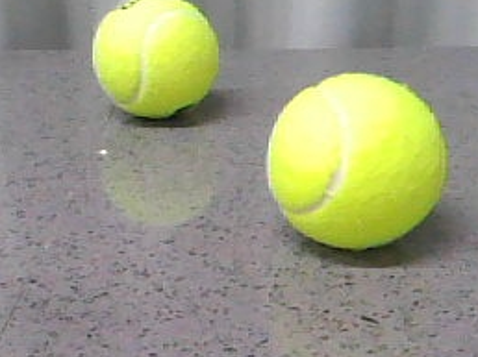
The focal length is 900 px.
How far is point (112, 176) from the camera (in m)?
0.420
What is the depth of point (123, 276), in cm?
33.0
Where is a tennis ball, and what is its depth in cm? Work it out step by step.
Position in the image: (358, 145)
Endpoints: (276, 201), (436, 120)
Size in pixels = √((436 − 276)² + (201 − 120)²) = 179 px
Physical size ≈ 6.4 cm
Depth = focal length × physical size / size in pixels = 900 × 6.4 / 179 = 32.2 cm
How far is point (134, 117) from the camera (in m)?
0.501
